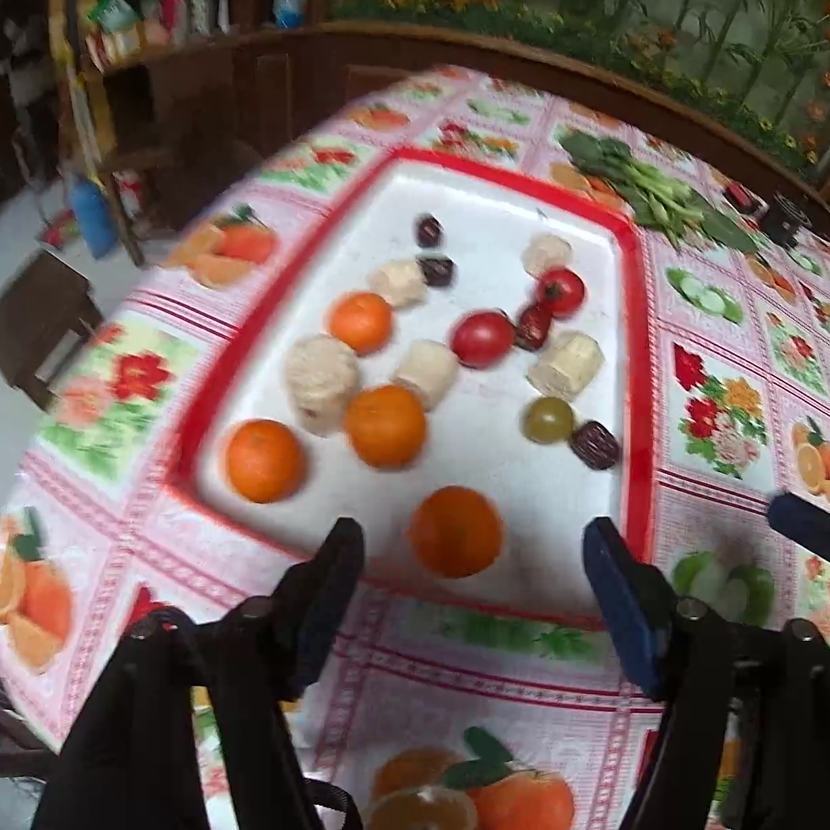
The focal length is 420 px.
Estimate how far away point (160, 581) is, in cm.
13.4
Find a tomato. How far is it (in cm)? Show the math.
Pixel: (482, 339)
Edge pixels: (466, 316), (499, 360)
Apparent size = sqrt((499 - 466)**2 + (360 - 316)**2) = 55 px
Physical size ~ 2.8 cm
Depth = focal length * physical size / apparent size = 420 * 2.8 / 55 = 21.4 cm
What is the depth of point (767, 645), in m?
0.067
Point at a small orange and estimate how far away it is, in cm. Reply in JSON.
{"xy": [362, 320], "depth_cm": 19.2}
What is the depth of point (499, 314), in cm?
20.6
